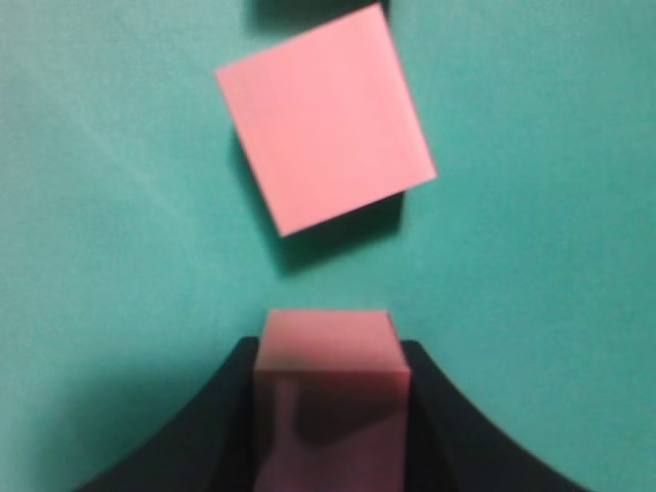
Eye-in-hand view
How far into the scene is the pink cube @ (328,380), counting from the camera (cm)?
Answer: I'd say 9.7 centimetres.
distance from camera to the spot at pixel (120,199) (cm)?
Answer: Maybe 11.5 centimetres.
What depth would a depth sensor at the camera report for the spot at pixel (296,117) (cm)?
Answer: Somewhere near 8.5 centimetres.
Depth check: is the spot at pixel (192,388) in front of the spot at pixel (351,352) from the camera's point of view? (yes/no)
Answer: No.
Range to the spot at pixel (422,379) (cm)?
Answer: Its depth is about 9.7 centimetres.
